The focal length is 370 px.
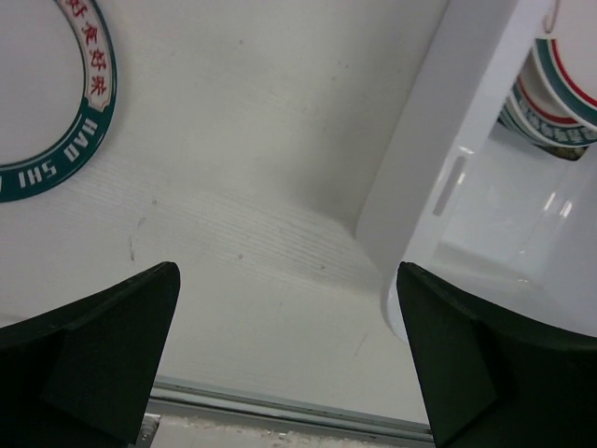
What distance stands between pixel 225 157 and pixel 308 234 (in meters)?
0.108

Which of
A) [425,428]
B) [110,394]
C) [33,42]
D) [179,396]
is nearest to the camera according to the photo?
[110,394]

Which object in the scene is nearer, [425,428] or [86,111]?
[86,111]

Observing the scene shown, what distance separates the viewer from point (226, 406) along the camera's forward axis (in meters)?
0.396

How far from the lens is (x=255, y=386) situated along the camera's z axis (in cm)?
39.7

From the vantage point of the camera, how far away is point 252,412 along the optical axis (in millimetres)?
407

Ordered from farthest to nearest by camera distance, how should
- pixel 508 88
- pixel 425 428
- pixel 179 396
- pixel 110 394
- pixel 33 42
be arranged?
pixel 425 428
pixel 179 396
pixel 33 42
pixel 508 88
pixel 110 394

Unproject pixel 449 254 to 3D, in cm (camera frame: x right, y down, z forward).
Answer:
(16.5, 2.9, 40.6)

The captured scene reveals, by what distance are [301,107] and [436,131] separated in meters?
0.127

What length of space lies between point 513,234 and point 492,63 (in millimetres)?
281

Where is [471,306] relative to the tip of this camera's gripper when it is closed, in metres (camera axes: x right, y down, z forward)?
(0.050, 0.004, -0.056)

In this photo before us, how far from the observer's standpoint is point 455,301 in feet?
0.321

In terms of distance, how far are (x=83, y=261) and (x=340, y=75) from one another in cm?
27.5

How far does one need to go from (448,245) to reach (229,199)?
24.5 centimetres

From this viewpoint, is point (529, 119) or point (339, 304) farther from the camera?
point (339, 304)

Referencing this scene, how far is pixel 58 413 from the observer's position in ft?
0.250

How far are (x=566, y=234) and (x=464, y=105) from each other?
0.323m

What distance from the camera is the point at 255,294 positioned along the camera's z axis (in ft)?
1.180

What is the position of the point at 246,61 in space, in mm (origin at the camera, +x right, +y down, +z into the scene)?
(-45, -137, 296)

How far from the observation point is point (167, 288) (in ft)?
0.450

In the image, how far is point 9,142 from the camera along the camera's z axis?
268 mm

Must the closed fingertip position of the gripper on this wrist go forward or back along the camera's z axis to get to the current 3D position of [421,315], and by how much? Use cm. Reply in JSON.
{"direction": "back", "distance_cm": 2.8}

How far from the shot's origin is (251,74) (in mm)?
300

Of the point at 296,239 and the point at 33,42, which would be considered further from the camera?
the point at 296,239

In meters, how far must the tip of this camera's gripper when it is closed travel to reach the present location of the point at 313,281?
0.230

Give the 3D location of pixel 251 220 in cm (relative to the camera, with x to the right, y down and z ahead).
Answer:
(-4.6, -0.7, 33.8)

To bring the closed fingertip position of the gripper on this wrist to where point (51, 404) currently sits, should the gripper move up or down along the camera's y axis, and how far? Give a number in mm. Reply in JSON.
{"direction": "down", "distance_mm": 20}
